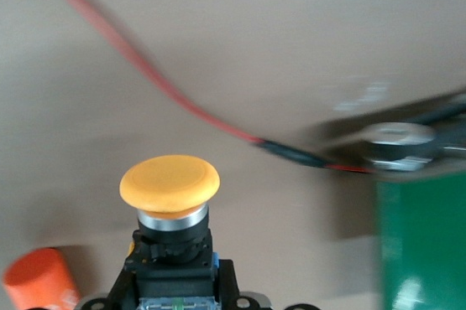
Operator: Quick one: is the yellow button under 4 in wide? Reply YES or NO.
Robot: YES
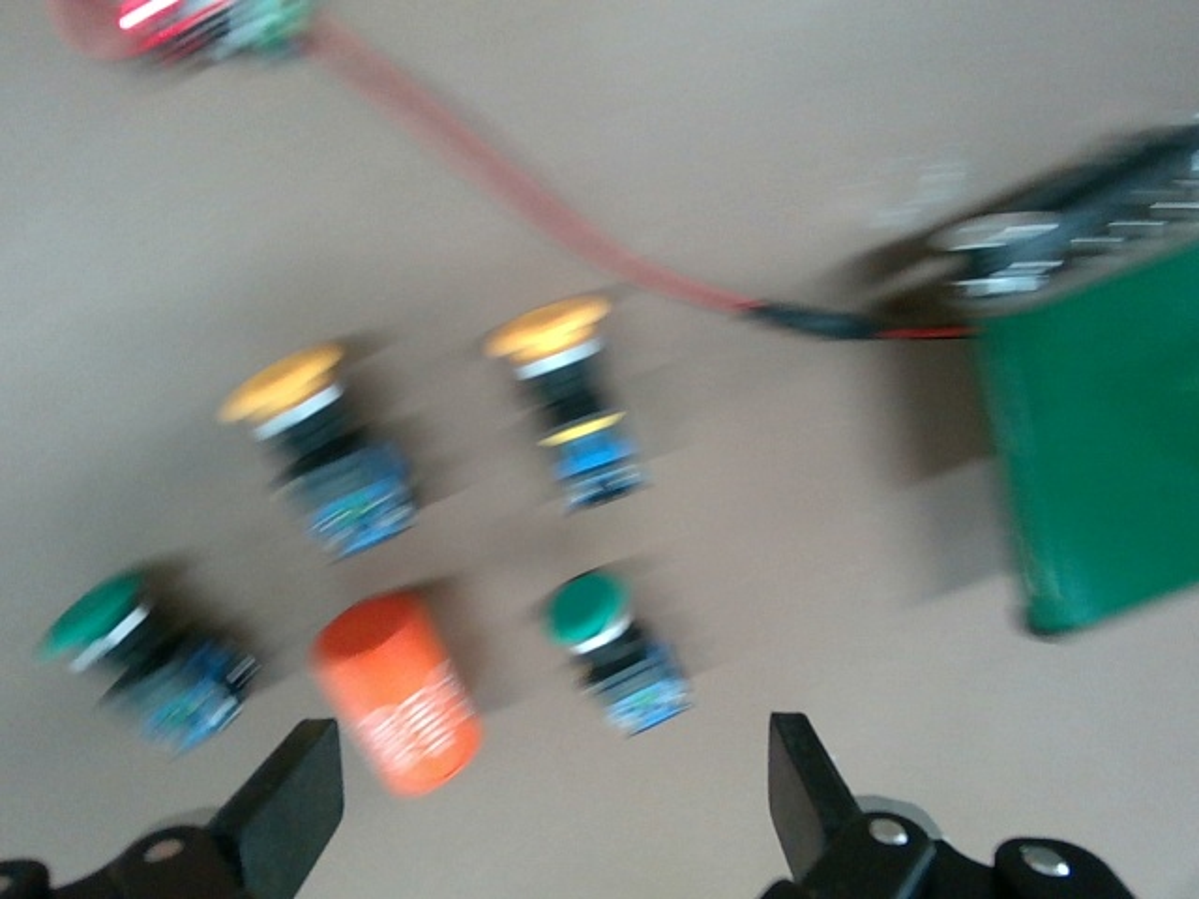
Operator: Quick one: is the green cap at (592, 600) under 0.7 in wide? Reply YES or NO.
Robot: NO
